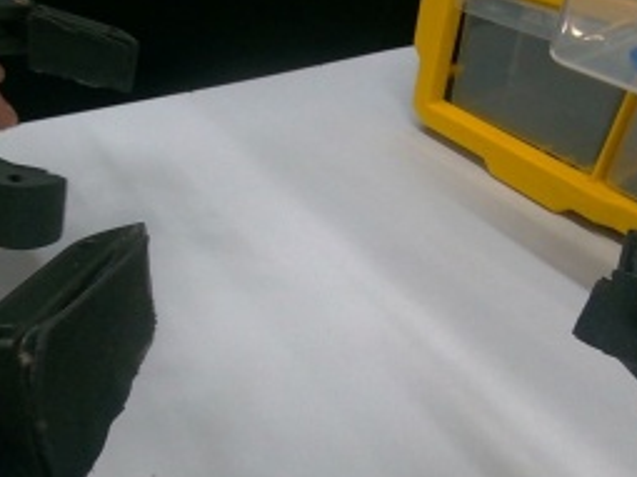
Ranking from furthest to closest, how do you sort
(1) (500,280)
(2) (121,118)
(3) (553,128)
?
(2) (121,118)
(3) (553,128)
(1) (500,280)

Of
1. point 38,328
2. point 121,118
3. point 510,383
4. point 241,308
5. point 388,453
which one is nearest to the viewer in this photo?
point 38,328

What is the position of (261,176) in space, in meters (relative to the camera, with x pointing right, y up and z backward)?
(-0.035, 0.038, -0.333)

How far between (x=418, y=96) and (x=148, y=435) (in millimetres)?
282

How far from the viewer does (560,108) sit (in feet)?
1.013

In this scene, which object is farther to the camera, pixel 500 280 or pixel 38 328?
pixel 500 280

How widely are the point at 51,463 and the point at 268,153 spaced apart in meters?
0.299

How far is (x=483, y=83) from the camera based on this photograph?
34.8 cm

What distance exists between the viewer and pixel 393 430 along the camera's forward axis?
0.204m

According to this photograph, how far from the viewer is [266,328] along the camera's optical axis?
0.785 ft

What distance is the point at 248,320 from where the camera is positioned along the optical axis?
0.242 m

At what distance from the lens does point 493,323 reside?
0.250 meters

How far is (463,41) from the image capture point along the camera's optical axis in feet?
1.145

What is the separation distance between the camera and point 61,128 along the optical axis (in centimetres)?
36.5

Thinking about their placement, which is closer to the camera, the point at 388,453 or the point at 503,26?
the point at 388,453

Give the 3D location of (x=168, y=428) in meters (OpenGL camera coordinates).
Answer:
(-0.054, -0.069, -0.200)

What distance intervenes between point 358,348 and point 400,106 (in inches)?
9.71

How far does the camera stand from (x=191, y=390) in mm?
213

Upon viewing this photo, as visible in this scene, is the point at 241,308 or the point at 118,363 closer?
the point at 118,363

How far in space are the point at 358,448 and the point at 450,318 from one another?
8.1 cm

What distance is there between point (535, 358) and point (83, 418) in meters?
0.206

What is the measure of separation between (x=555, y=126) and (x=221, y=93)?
24.5cm

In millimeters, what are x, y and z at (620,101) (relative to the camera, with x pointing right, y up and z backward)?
(158, 72, -279)
